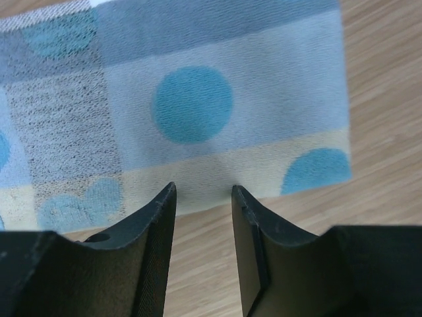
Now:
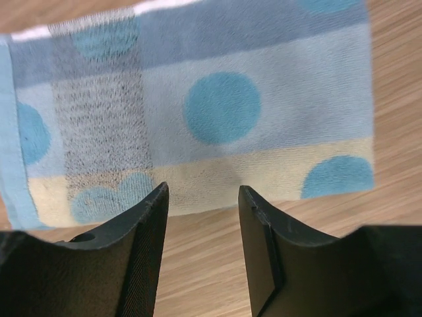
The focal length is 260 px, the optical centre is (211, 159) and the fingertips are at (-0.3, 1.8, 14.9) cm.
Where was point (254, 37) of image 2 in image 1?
[222, 27]
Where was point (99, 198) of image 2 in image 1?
[65, 207]
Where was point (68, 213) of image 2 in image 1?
[35, 224]
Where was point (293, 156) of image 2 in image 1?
[269, 152]
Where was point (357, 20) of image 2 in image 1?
[327, 6]
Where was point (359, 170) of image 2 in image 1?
[337, 162]
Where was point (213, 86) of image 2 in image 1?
[181, 82]
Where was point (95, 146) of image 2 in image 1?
[59, 152]
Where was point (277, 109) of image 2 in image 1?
[251, 104]
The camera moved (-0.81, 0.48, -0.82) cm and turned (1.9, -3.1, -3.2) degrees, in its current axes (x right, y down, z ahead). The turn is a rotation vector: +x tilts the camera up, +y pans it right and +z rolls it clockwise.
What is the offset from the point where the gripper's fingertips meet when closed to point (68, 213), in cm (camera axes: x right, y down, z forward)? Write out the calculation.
In image 1: (35, 224)
Lens distortion: small
Without the rotation = (35, 224) rotated by (-1.9, 3.1, 3.2) degrees = (50, 222)
Shift in x = 50 - 68 = -18 px
Pixels from centre = 50 - 211 = -161 px
Depth = (focal length * move right - pixels from centre * move ahead) / shift = (260 * (-0.81) - (-161) * (-0.82)) / (-18) = (-210.6 - 132.02) / (-18) = -342.62 / (-18) = 19.0 cm
Right of the camera ≈ -10.6 cm
Down from the camera ≈ 4.0 cm
Offset = (right, down, depth) - fingertips = (-10.6, 4.0, 19.0) - (-0.3, 1.8, 14.9) = (-10.3, 2.2, 4.1) cm
Between the fingers? no
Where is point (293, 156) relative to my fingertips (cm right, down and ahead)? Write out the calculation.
In image 1: (269, 152)
Lens distortion: small
Without the rotation = (269, 152) rotated by (-1.9, 3.1, 3.2) degrees = (284, 164)
Shift in x = 284 - 293 = -9 px, too small to triangulate
Estimated depth ≈ 16.9 cm
Right of the camera = (x - centre x) * depth / focal length = (293 - 211) * 16.9 / 260 = 5.3 cm
Down from the camera = (y - centre y) * depth / focal length = (156 - 159) * 16.9 / 260 = -0.2 cm
Offset = (right, down, depth) - fingertips = (5.3, -0.2, 16.9) - (-0.3, 1.8, 14.9) = (5.6, -2.0, 2.0) cm
Between the fingers? no
